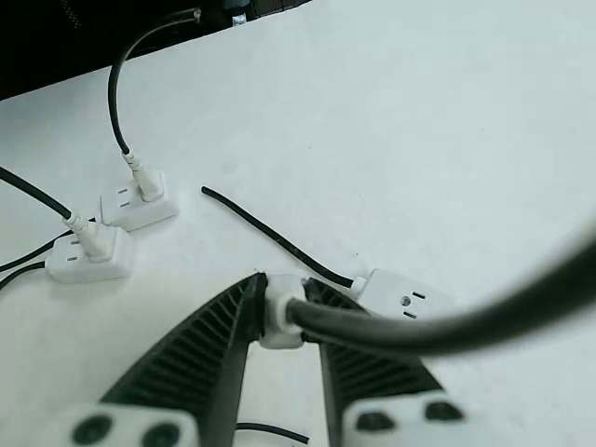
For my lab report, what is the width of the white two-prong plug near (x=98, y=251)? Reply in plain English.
My estimate is 52 mm.
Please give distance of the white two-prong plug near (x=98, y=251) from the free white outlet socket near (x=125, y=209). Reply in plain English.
About 35 mm apart.
